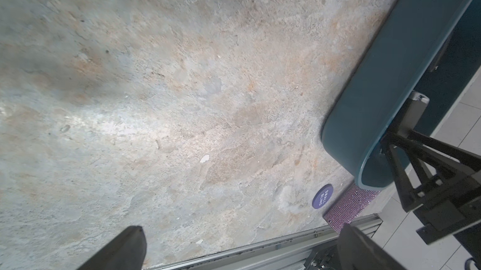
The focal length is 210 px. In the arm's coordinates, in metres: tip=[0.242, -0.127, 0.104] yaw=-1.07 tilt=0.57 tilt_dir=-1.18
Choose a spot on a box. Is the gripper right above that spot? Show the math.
Box: pixel (389, 73)
Going straight down, the gripper lands at: (179, 130)
Offset right in the image ≈ 0.203 m
Offset up in the image ≈ 0.017 m
Image right, in the arm's axes = (cos(yaw), sin(yaw)) = (cos(-1.07), sin(-1.07)) = (0.480, -0.877)
Image up, in the arm's axes = (-sin(yaw), cos(yaw)) = (0.877, 0.480)
Move = offset right × image right + offset up × image up = 0.203 × (0.480, -0.877) + 0.017 × (0.877, 0.480) = (0.112, -0.170) m
New position = tip + move = (0.242, -0.127) + (0.112, -0.170) = (0.354, -0.297) m
Distance to move = √(0.112² + (-0.170)²) = 0.204 m
Lined up (within 0.02 m)? 0.204 ≥ 0.02, so no
